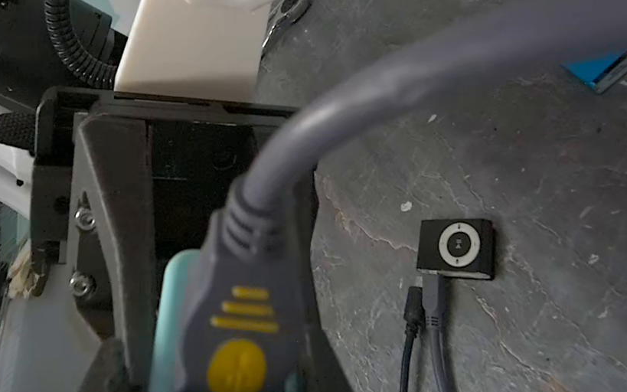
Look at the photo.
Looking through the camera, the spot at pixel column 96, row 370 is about 77 mm away.
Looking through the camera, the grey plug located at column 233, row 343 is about 72 mm away.
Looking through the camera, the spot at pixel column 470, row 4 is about 388 mm away.
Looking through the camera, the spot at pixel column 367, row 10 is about 469 mm away.
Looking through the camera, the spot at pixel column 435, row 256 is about 331 mm away.
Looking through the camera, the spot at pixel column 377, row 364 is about 340 mm away.
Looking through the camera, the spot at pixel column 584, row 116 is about 308 mm away.
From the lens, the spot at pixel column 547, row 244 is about 300 mm away.
